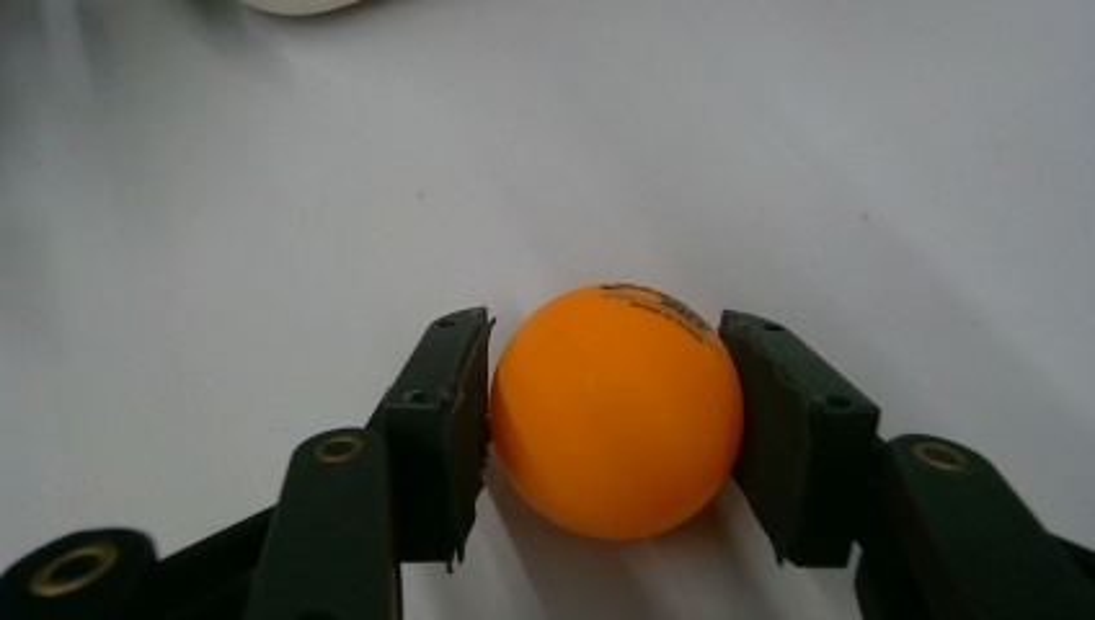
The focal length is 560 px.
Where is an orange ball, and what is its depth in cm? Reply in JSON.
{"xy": [615, 412], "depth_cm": 6.8}
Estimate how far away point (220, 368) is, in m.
0.122
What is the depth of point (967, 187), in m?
0.130
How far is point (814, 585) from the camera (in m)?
0.096
